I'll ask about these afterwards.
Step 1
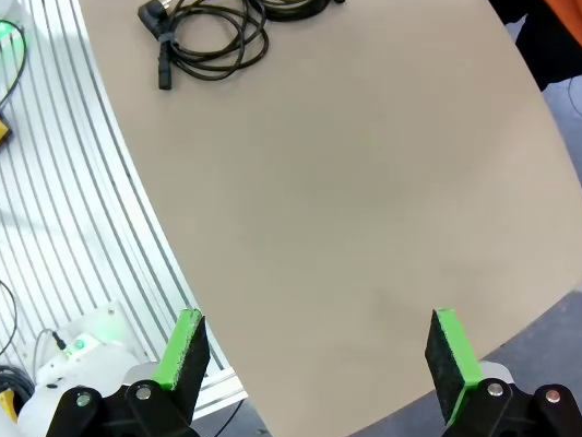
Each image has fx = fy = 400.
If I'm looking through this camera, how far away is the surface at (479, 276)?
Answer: approx. 50.1 centimeters
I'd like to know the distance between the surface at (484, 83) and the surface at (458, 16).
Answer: approx. 11.5 centimeters
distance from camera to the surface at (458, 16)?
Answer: approx. 52.0 centimeters
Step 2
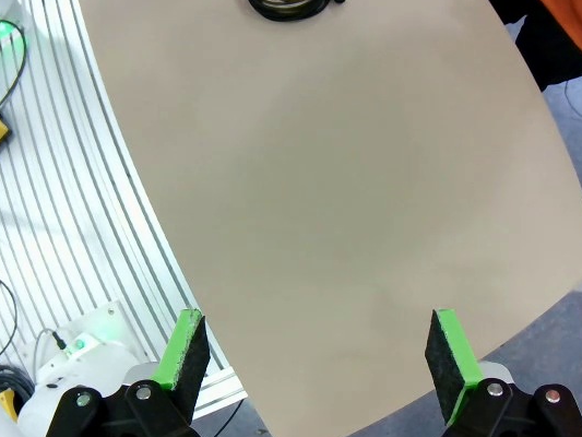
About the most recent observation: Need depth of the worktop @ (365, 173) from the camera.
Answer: approx. 49.6 centimeters
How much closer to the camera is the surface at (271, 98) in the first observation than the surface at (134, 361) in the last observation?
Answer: 8.8 centimeters
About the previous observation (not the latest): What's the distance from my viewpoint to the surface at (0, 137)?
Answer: approx. 57.5 centimeters
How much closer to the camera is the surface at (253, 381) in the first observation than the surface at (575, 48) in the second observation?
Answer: 11.1 centimeters
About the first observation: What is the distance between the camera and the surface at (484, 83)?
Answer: approx. 51.7 centimeters
